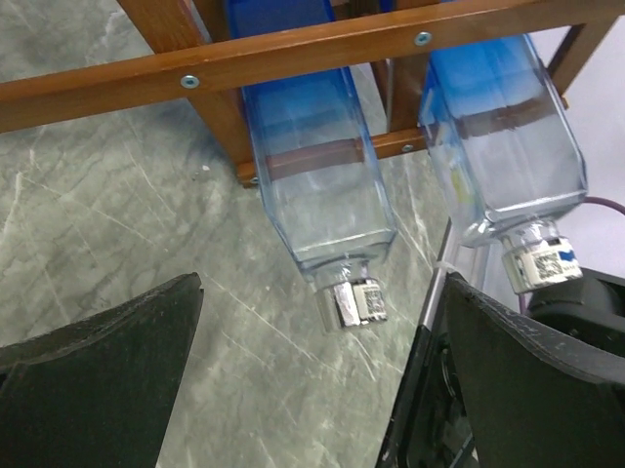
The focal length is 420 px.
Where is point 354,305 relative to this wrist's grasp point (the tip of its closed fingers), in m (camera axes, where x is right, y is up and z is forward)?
(0.016, -0.015, 0.049)

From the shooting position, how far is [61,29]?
24.9 cm

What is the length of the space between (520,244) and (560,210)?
2.5 cm

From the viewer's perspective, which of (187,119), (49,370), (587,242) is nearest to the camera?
(49,370)

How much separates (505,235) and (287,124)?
12.7 centimetres

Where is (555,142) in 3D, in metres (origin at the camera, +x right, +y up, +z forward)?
(0.122, 0.046, 0.203)

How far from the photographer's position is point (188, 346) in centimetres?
14.2

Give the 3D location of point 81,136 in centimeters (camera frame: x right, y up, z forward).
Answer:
(-12.4, 5.3, 23.3)

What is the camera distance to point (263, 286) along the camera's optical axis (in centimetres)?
27.1

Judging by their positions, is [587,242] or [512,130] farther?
[587,242]

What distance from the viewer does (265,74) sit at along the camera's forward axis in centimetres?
18.8

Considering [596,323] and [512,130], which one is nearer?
[512,130]

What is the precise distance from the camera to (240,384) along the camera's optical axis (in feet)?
0.778

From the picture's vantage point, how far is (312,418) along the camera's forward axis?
0.845 feet

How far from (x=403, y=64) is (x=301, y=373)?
0.191 meters

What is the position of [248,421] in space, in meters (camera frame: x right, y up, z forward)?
(-0.035, -0.103, 0.232)

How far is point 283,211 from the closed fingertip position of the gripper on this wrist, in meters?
0.063

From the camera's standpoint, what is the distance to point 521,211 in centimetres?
19.8

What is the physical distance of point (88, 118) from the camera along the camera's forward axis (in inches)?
9.43

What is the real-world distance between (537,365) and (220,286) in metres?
0.200

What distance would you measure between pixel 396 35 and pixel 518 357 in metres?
0.148

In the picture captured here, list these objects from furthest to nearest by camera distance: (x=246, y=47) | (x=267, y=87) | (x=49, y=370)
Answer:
(x=267, y=87) → (x=246, y=47) → (x=49, y=370)

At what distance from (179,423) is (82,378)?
143 mm

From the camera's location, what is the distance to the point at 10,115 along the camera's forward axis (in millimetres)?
181

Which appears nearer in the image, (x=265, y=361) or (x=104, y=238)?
(x=104, y=238)

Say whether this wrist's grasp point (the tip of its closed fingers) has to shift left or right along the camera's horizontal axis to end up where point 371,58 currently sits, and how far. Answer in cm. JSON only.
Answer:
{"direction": "right", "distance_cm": 2.4}

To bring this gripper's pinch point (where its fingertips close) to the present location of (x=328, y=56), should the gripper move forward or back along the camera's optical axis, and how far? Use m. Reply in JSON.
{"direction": "forward", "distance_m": 0.035}
